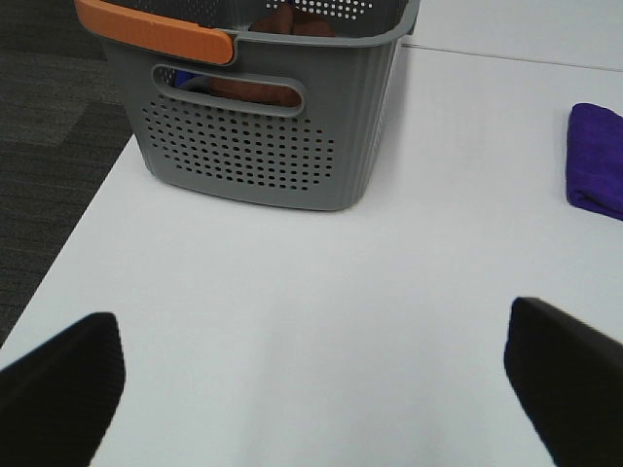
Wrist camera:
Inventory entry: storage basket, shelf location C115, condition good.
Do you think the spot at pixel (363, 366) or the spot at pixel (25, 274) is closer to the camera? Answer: the spot at pixel (363, 366)
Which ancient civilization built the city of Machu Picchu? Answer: Machu Picchu was built by the Inca civilization.
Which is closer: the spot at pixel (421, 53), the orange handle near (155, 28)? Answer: That would be the orange handle near (155, 28).
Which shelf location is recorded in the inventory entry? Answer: C115.
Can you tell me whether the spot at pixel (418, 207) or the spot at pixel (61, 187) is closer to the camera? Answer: Going with the spot at pixel (418, 207).
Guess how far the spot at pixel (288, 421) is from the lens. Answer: 13.4 inches.
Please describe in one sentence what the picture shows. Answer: A grey plastic basket with an orange handle and some brown and blue items inside stands on a white surface, with a folded purple cloth to the right and two dark gripper fingers at the lower edges.
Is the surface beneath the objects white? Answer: Yes, it is.
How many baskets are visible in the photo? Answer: One basket.
